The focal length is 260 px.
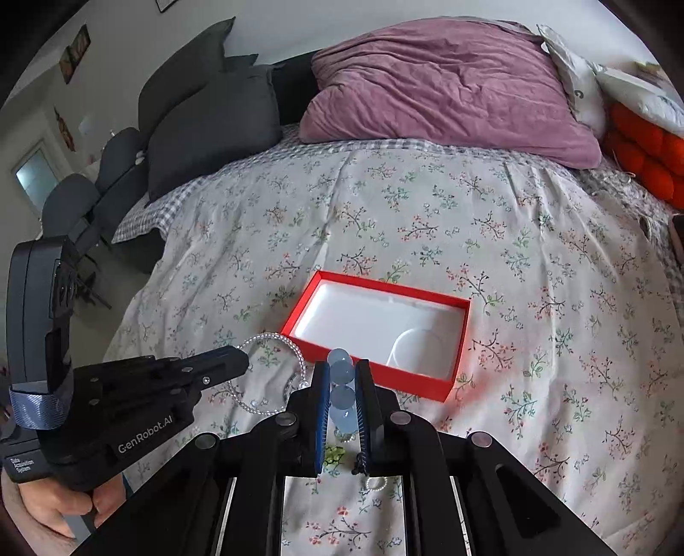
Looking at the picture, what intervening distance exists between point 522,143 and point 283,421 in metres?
0.682

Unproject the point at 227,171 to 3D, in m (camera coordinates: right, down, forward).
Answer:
(-0.365, -0.408, 0.703)

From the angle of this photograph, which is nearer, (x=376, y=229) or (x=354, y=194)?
(x=376, y=229)

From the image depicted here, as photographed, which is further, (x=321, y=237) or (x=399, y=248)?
(x=321, y=237)

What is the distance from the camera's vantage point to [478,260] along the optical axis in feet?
1.051

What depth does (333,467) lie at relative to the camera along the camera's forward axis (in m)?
0.227

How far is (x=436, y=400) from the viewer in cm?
24.2

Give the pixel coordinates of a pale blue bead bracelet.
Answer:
(342, 374)

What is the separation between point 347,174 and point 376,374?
1.205 ft

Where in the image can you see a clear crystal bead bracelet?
(273, 337)

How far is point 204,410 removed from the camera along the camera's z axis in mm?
281

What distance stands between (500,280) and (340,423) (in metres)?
0.277

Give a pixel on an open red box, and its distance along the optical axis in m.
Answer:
(460, 342), 0.233 m

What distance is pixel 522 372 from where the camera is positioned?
0.752 feet

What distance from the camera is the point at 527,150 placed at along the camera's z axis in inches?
16.92

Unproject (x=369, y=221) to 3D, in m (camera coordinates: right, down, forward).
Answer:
(0.041, -0.124, 0.395)

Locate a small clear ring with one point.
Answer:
[376,483]

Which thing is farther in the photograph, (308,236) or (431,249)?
(308,236)

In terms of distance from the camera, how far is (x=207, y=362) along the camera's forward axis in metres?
0.146

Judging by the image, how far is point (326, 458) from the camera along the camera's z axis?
23.1cm

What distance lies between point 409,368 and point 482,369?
90 mm
